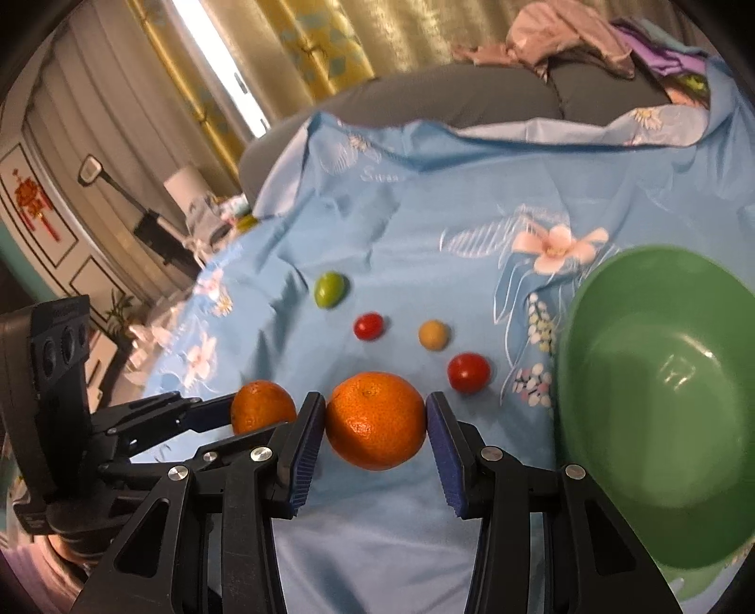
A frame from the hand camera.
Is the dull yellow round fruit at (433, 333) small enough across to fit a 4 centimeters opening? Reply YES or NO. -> YES
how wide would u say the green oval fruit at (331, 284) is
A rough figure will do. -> 3 centimeters
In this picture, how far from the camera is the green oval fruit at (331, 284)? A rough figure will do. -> 33 centimeters
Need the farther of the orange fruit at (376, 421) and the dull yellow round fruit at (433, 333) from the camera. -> The dull yellow round fruit
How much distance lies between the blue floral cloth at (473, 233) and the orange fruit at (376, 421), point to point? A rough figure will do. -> 24 centimeters
